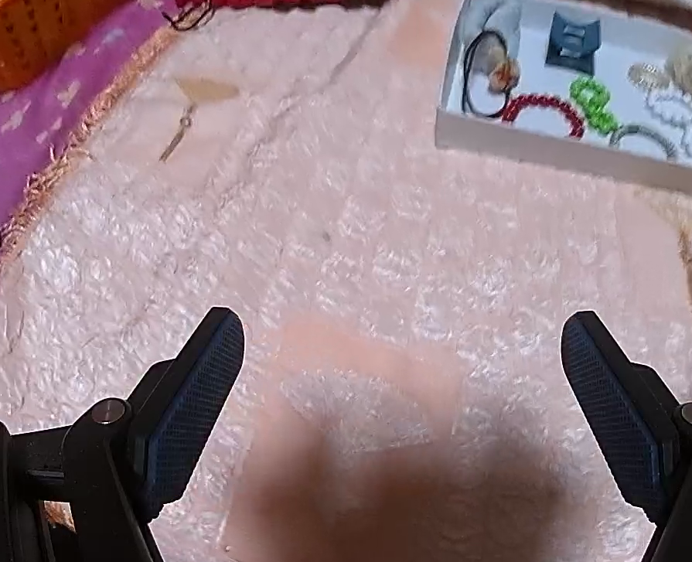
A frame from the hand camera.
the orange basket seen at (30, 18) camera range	369 mm
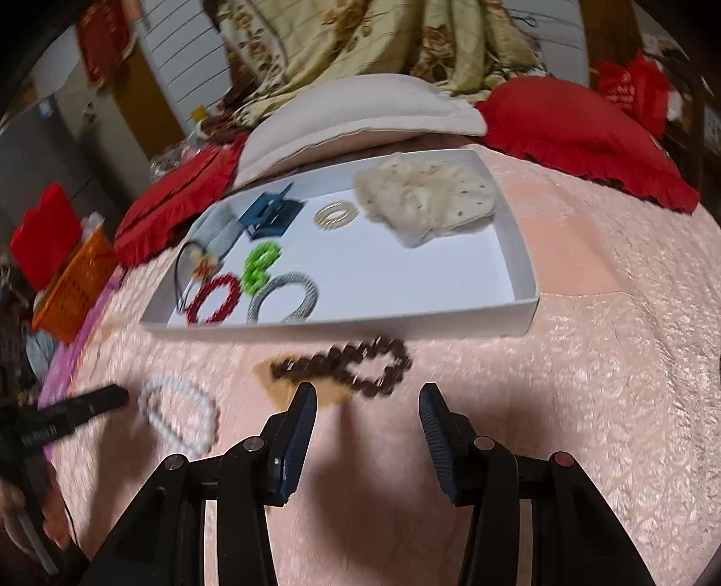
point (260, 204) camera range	282 mm
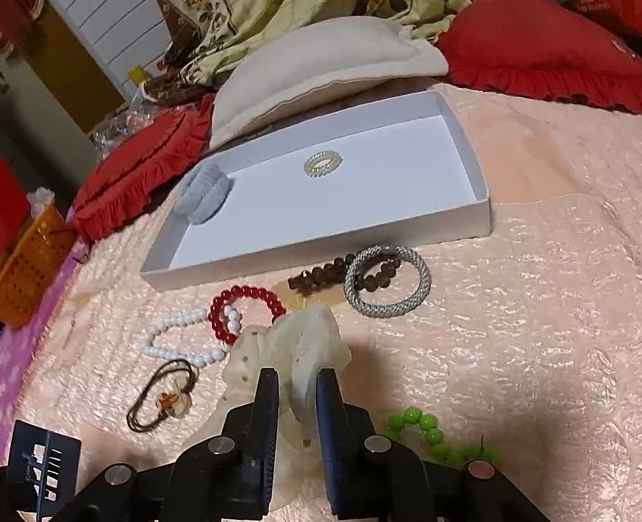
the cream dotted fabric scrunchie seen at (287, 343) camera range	134 mm
